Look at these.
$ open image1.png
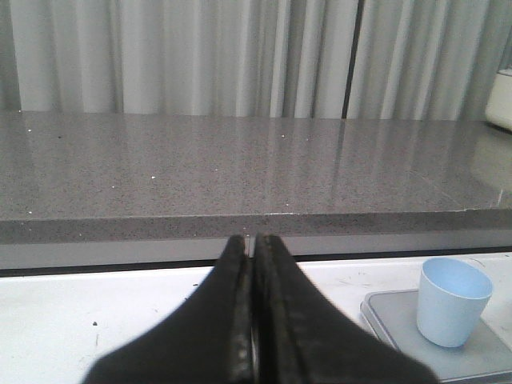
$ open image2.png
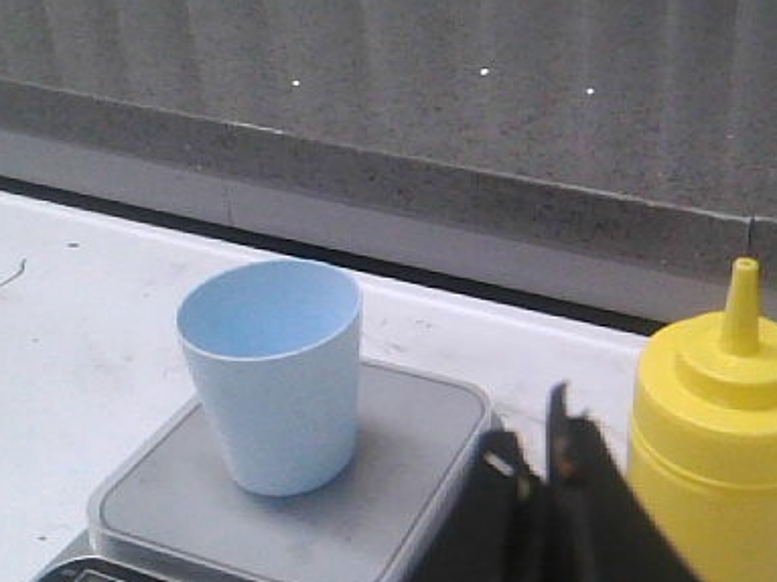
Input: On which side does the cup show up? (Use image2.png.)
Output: left
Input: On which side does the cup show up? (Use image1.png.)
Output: right
